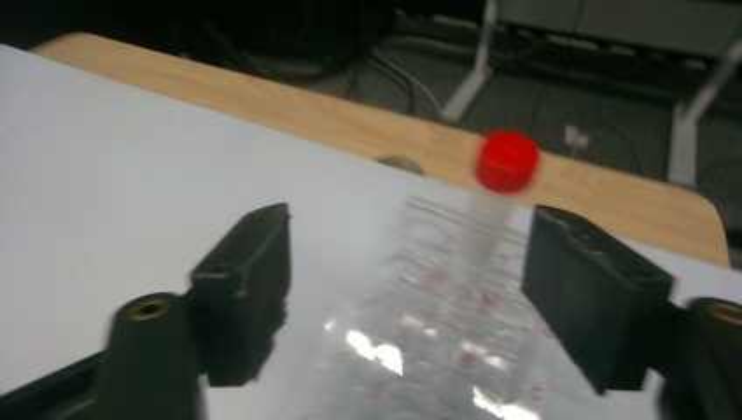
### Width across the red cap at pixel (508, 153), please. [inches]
0.7 in

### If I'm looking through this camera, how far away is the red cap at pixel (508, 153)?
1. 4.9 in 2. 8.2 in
1. 4.9 in

